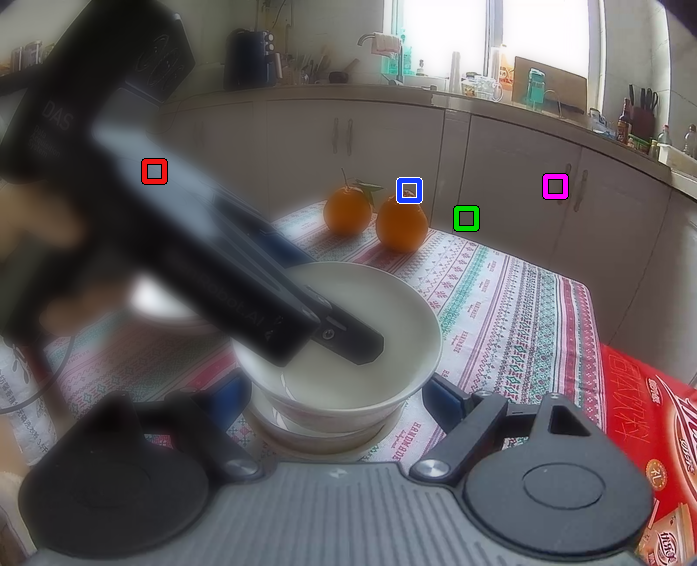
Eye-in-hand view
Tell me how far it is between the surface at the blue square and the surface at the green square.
Roughly 0.225 metres in a straight line.

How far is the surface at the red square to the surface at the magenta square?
Best guess: 1.100 metres.

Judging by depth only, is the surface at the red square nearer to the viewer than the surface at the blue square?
yes

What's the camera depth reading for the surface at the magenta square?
I'd say 0.821 metres.

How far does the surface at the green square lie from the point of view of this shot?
It's 1.044 metres away.

